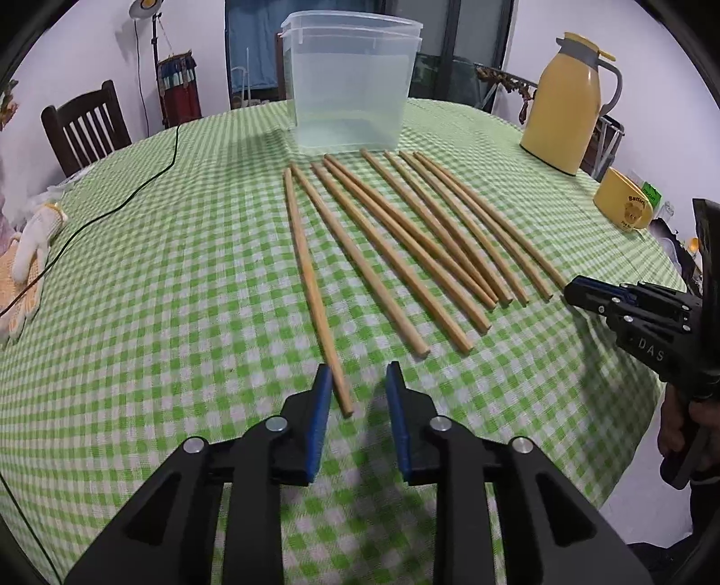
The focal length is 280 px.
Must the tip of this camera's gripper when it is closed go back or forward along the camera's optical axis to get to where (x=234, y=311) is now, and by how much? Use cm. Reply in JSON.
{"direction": "forward", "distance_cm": 2.0}

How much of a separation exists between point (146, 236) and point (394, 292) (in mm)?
220

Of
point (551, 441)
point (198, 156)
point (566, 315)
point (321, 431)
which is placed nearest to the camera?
point (321, 431)

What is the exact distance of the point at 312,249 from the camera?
0.186 metres

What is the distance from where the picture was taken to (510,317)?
0.528ft

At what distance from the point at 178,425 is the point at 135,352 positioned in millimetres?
59

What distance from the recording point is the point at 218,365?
129 millimetres

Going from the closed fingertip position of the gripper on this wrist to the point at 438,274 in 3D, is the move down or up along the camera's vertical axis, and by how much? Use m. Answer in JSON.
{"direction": "up", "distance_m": 0.053}

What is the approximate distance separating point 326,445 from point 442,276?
122 mm

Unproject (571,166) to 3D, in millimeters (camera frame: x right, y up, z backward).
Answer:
(430, 273, -377)

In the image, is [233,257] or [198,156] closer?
[233,257]

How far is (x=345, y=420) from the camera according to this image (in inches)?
4.66

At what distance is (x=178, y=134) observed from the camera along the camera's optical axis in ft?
1.252

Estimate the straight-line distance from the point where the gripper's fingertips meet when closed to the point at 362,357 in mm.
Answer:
12

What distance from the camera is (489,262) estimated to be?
0.193m

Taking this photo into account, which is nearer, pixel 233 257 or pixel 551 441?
pixel 551 441

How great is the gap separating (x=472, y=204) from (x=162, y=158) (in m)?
0.439

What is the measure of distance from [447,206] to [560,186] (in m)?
0.282

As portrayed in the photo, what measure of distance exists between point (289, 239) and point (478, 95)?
2855 millimetres

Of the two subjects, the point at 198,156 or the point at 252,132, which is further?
the point at 252,132

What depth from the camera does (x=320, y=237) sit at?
0.193m

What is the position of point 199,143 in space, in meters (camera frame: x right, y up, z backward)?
(-0.250, 0.253, -0.332)

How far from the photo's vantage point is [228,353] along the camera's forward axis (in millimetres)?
134

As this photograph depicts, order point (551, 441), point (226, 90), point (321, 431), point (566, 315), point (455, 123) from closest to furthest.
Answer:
point (321, 431) < point (551, 441) < point (566, 315) < point (455, 123) < point (226, 90)

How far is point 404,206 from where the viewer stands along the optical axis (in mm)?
228

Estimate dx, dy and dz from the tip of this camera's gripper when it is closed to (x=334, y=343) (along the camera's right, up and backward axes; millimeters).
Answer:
(-12, 14, -12)

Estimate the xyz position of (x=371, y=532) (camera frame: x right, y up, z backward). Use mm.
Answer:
(6, -96, -87)
